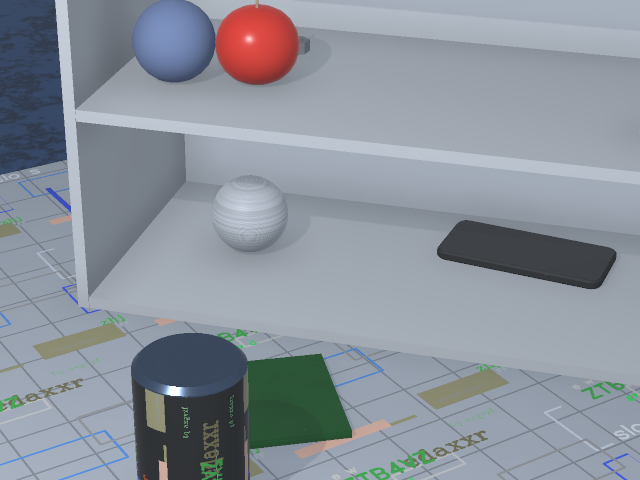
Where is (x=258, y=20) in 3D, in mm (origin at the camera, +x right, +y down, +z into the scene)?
(-48, -172, 1149)

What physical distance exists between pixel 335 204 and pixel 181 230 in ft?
0.492

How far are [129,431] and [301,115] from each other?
27.3 cm

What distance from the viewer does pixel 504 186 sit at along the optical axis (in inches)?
52.44

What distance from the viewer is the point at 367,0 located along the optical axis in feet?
4.226

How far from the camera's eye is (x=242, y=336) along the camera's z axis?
1.173 m

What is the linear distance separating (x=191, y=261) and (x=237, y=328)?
0.108 metres

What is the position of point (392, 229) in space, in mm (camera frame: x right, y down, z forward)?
(65, -9, 1325)

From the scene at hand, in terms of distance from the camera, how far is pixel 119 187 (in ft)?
4.086

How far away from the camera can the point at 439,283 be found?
1235 mm

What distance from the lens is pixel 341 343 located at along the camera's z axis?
1.164 meters

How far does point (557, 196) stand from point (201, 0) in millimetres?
367

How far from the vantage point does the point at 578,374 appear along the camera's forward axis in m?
1.122

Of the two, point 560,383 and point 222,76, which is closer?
point 560,383

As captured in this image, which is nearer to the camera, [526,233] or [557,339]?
[557,339]

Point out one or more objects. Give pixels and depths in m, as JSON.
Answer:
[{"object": "phone", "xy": [528, 254], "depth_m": 1.266}]

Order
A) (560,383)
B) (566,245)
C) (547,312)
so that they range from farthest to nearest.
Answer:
(566,245), (547,312), (560,383)

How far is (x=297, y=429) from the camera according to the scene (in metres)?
1.046
